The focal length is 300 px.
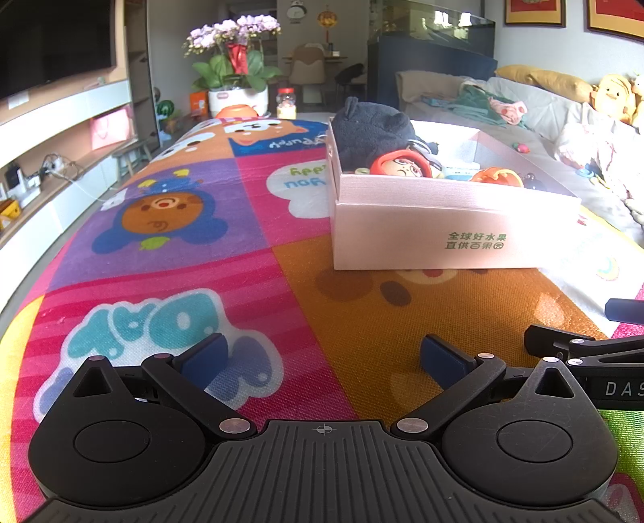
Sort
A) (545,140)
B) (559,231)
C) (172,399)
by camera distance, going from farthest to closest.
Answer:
(545,140)
(559,231)
(172,399)

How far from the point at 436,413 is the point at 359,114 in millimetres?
269

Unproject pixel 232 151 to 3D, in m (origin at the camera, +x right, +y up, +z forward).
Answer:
(-0.122, 0.155, 0.372)

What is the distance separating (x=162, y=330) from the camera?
0.157 meters

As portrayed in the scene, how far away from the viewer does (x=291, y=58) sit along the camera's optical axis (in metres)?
3.099

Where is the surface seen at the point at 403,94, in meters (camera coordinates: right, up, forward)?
(0.525, 1.111, 1.667)

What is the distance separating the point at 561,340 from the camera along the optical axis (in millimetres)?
114

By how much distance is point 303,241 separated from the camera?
232mm

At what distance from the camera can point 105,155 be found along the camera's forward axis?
1.570m

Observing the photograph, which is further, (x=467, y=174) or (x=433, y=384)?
(x=467, y=174)

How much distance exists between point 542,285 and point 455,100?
61.79 inches

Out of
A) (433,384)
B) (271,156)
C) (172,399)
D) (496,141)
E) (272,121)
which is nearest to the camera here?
(172,399)

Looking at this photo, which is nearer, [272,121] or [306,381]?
[306,381]

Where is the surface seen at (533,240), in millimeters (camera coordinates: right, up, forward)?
(160, 20, 187)

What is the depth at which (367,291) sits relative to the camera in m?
0.189

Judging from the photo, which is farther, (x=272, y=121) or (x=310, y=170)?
(x=272, y=121)

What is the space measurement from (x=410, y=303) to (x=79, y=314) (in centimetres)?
22.0

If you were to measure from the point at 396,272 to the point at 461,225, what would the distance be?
2.15 inches

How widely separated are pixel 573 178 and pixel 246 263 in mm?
1010

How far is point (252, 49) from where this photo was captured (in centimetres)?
97.9

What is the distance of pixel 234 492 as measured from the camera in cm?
4.0

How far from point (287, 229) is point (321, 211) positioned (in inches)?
1.64

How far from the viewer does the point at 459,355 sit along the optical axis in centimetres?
10.2
